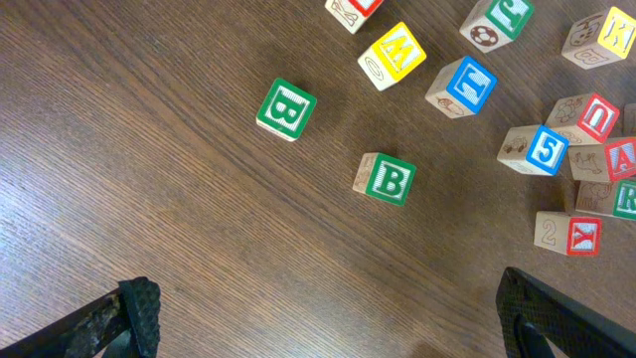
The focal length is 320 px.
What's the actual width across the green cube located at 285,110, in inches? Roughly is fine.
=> About 1 in across.
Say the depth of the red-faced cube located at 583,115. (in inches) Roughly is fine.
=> 10 in from the camera.
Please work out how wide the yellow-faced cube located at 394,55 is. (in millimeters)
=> Close to 39 mm.
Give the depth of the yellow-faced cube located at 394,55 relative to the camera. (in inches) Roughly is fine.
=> Approximately 9 in.
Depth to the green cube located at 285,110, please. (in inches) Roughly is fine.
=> Depth: 8 in.
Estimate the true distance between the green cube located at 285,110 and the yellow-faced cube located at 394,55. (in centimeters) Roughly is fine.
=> Around 8 cm.
